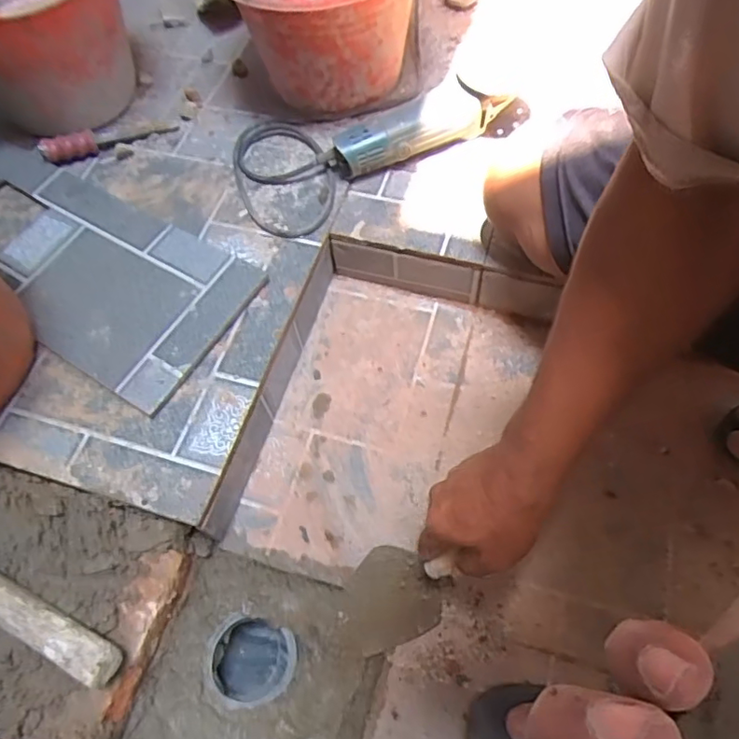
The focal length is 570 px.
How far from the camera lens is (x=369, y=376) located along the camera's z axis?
699 mm

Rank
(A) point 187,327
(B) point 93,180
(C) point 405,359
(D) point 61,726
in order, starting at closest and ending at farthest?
1. (D) point 61,726
2. (A) point 187,327
3. (C) point 405,359
4. (B) point 93,180

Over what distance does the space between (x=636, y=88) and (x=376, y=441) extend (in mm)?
472

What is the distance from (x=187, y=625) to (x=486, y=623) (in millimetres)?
309

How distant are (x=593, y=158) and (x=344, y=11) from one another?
0.35 m

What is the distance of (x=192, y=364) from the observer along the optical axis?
2.046 feet

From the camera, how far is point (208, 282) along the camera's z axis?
67.0 centimetres

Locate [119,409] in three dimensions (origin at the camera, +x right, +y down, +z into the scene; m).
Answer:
(-0.268, 0.043, 0.612)

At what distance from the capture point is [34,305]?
0.67 m

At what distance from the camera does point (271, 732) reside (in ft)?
1.77

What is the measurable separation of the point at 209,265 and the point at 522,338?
1.280ft

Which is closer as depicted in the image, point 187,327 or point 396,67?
point 187,327

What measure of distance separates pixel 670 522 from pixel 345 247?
1.574 ft

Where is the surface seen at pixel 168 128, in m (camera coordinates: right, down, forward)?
(-0.288, -0.346, 0.817)

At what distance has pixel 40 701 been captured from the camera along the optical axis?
1.668 feet

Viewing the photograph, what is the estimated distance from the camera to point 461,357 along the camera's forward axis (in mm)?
705

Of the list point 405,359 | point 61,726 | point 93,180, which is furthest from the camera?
point 93,180

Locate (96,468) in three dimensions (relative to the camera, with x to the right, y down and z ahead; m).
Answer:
(-0.279, 0.102, 0.584)

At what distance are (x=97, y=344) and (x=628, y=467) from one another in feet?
2.00

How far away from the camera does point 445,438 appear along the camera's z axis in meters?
0.65

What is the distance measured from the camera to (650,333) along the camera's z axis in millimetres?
345

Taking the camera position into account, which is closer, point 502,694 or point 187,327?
point 502,694
